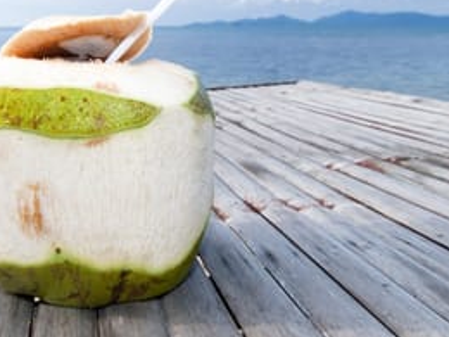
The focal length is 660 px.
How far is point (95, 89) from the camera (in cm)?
32.6
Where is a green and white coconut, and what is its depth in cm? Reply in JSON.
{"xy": [78, 166], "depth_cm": 32.4}
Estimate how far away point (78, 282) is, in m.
0.345
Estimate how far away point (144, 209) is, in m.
0.337
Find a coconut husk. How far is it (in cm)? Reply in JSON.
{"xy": [76, 37], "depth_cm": 36.1}
